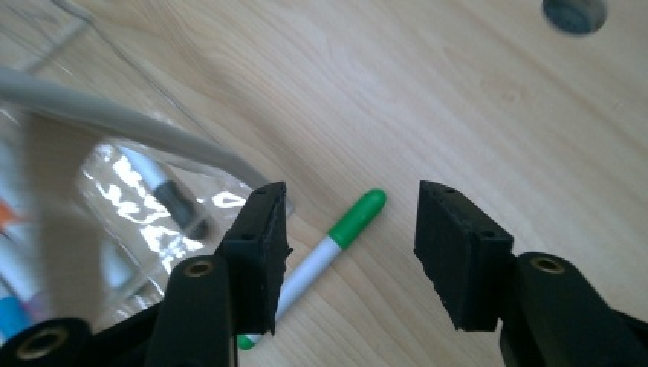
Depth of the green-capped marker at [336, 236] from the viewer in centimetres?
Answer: 21.5 centimeters
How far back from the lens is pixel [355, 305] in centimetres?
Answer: 22.0 centimeters
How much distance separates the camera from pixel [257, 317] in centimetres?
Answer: 7.3 centimeters
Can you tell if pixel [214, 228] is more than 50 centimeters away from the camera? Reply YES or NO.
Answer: NO
